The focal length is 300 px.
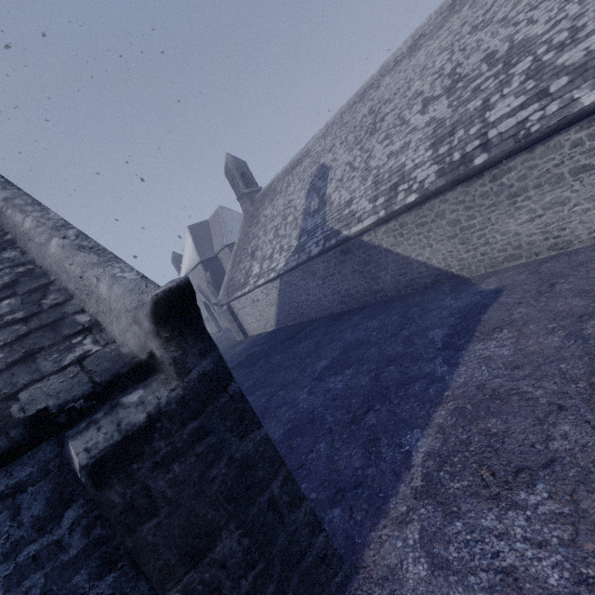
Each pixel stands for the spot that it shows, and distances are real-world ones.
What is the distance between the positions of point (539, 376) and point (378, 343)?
4.09 meters

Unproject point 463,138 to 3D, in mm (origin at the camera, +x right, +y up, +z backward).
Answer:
(4685, 4501, -8398)

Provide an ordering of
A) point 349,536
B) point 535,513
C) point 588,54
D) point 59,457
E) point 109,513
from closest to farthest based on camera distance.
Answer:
point 109,513, point 59,457, point 535,513, point 349,536, point 588,54

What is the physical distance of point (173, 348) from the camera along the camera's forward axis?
2428 mm

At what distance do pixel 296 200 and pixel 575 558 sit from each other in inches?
647

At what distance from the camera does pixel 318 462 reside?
4770 millimetres

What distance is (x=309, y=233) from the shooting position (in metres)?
14.1

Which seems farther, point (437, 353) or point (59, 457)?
point (437, 353)

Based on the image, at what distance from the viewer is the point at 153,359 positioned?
7.98 feet

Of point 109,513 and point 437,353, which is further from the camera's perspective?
point 437,353

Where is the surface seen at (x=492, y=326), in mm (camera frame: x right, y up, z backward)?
(3854, -579, -5887)

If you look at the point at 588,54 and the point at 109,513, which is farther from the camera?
the point at 588,54

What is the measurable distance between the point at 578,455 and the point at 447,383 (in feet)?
6.77

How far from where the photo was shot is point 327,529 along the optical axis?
356 cm

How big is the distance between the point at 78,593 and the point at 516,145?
10.0 meters

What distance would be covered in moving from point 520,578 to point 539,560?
0.22 meters

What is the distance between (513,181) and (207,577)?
9.48 m

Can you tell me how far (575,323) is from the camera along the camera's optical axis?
4.70 m

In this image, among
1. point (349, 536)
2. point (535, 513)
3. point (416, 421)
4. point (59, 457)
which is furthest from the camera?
point (416, 421)

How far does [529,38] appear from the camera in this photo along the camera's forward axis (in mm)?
7824

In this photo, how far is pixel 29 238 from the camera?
12.1 feet

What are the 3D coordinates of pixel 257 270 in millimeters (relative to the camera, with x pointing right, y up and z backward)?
(-2386, 1656, -17969)

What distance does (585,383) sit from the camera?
362cm
